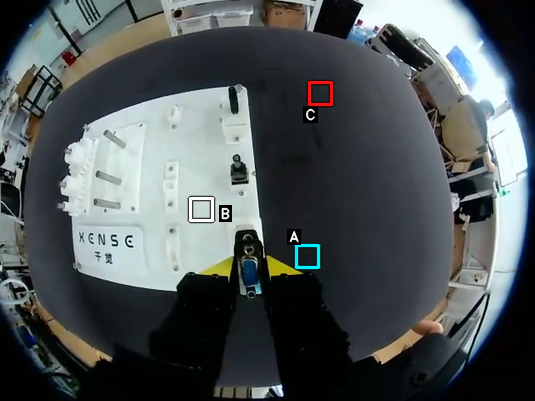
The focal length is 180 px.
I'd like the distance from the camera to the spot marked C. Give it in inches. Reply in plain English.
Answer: The spot marked C lies at roughly 8.8 in from the camera.
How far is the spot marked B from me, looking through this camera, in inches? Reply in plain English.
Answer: The spot marked B is at a depth of 7.1 in.
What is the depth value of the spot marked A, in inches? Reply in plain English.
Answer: Looking through the camera, the spot marked A is about 7.3 in away.
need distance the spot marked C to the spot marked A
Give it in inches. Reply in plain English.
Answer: Straight-line distance, the spot marked C to the spot marked A: 9.1 in.
